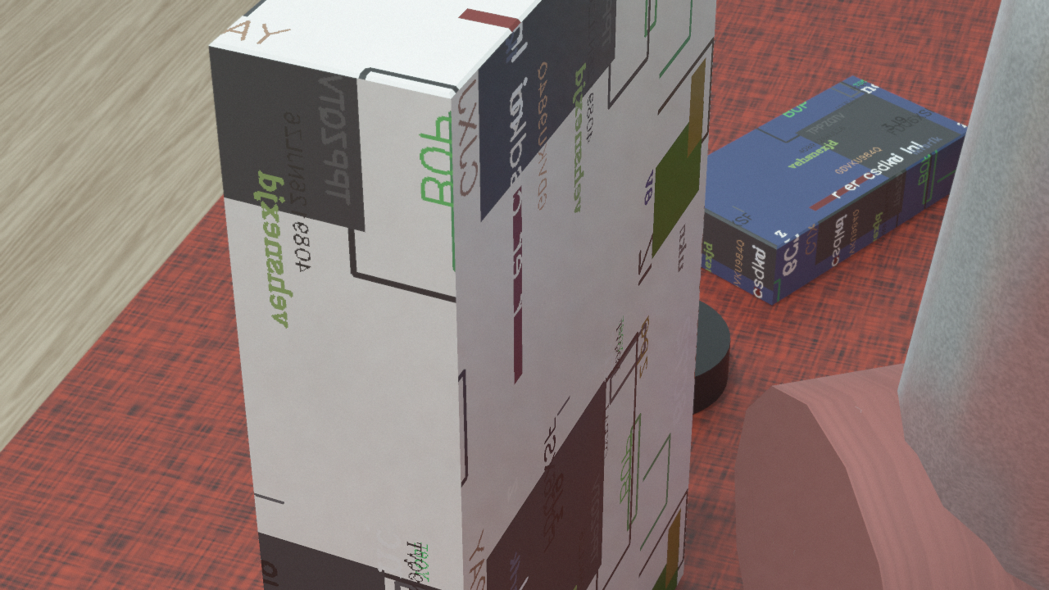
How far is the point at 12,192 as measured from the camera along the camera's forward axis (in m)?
2.54

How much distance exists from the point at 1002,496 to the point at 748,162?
0.51 metres

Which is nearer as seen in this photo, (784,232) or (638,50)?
(638,50)

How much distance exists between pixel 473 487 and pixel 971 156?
0.555ft

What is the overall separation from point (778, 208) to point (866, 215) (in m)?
0.04

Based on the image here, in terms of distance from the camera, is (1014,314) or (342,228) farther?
(342,228)

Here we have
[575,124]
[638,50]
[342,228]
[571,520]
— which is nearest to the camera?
[342,228]

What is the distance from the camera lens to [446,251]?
46.7 centimetres

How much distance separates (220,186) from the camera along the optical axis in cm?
254.7

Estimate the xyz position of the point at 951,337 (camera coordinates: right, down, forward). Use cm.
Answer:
(8.5, 0.8, 41.5)

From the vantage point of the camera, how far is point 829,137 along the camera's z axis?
0.94 m

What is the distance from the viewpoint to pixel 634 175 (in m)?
0.58

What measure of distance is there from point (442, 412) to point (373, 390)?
0.72 inches

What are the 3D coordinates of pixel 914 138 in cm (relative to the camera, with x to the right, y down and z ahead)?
(17.6, -7.1, 93.8)

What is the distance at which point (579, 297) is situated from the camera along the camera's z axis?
1.833 feet

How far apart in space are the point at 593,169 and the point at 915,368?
0.13 meters

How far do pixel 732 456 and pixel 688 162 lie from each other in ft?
0.67

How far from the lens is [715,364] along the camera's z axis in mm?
820

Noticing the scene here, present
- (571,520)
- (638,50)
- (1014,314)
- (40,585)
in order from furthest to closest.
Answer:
1. (40,585)
2. (571,520)
3. (638,50)
4. (1014,314)

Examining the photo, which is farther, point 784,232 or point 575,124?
point 784,232

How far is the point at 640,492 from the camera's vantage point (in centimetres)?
66.6

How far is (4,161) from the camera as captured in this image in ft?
8.52

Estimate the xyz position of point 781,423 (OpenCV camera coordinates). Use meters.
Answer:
(0.059, 0.029, 0.475)
